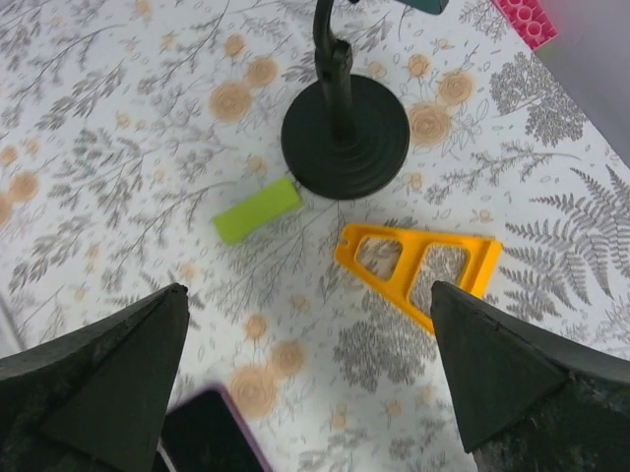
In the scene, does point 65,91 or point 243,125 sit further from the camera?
point 65,91

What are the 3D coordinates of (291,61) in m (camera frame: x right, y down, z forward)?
(-0.022, -0.162, 0.397)

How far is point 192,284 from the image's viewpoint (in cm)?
38.6

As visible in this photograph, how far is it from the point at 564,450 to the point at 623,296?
0.34 metres

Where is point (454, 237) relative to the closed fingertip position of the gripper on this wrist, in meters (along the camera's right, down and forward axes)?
(0.117, -0.019, 0.202)

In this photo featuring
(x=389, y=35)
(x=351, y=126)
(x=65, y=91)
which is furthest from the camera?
(x=65, y=91)

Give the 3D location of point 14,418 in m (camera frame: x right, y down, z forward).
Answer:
(-0.045, 0.027, 0.062)

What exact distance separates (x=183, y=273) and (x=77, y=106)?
0.20 metres

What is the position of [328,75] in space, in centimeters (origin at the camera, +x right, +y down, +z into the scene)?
(0.8, -9.3, 24.6)

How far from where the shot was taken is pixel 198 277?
385 millimetres

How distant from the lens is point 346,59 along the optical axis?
23.6cm

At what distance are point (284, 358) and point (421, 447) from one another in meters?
0.14

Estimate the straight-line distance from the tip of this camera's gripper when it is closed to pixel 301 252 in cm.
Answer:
22.8

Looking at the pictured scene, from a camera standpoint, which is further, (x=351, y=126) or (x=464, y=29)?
(x=464, y=29)

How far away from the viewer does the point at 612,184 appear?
35.3 centimetres

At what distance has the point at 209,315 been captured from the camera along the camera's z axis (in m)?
0.38

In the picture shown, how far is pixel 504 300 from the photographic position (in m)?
0.35

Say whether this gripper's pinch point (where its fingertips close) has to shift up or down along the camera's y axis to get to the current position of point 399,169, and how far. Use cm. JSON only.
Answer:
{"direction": "up", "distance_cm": 7.7}

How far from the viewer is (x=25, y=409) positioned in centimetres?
6.5

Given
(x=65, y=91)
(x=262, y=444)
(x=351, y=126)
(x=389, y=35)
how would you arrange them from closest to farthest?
1. (x=351, y=126)
2. (x=262, y=444)
3. (x=389, y=35)
4. (x=65, y=91)

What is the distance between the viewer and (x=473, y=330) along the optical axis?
4.31 inches

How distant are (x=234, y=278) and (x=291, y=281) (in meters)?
0.05

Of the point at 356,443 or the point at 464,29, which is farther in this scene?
the point at 464,29

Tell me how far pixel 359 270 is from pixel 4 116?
39.0cm

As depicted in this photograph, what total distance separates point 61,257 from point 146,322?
0.35 metres

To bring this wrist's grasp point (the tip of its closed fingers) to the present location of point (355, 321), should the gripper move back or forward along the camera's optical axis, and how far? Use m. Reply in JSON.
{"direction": "forward", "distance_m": 0.217}

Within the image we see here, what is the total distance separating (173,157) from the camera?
1.314 ft
